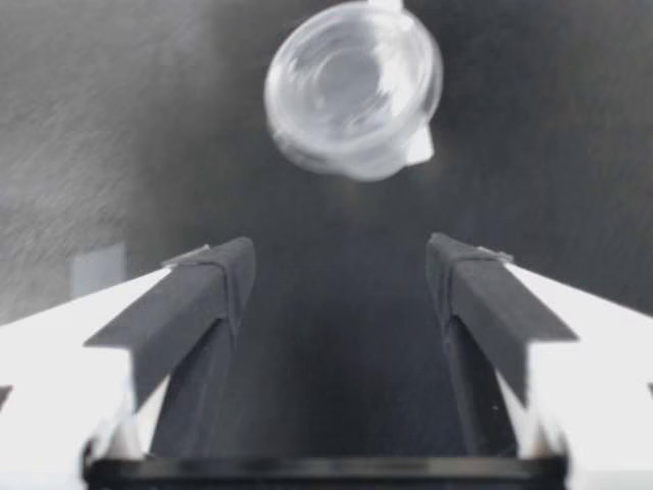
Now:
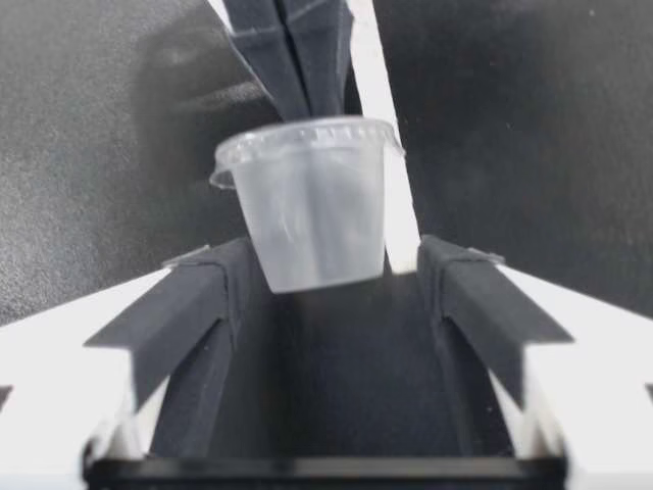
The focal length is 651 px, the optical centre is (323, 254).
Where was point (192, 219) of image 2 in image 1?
[220, 132]
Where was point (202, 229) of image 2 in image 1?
[230, 139]
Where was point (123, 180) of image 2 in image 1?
[159, 103]
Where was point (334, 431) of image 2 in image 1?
[349, 299]
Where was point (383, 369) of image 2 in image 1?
[390, 246]
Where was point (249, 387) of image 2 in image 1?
[275, 268]
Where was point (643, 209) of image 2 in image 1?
[614, 100]
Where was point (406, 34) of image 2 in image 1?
out of view
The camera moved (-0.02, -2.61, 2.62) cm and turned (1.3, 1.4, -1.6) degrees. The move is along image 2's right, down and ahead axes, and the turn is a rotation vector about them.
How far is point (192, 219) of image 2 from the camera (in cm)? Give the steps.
In image 1: (220, 132)
Lens distortion: small
Corrected for the turn = (220, 132) rotated by (-1.3, -1.4, 1.6) degrees = (207, 144)
Shift in y = 144 − 219 = -75 px
Pixels from centre = 144 − 254 = -110 px
Depth = (focal length × move down − pixels from centre × move ahead) / shift = (651 × (-2.61) − (-110) × 2.62) / (-75) = (-1699.11 − (-288.2)) / (-75) = -1410.91 / (-75) = 18.8 cm
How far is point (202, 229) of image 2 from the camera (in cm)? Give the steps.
In image 1: (230, 139)
Lens distortion: small
Corrected for the turn = (230, 139) rotated by (-1.3, -1.4, 1.6) degrees = (217, 151)
Shift in y = 151 − 229 = -78 px
Pixels from centre = 151 − 254 = -103 px
Depth = (focal length × move down − pixels from centre × move ahead) / shift = (651 × (-2.61) − (-103) × 2.62) / (-78) = (-1699.11 − (-269.86)) / (-78) = -1429.25 / (-78) = 18.3 cm
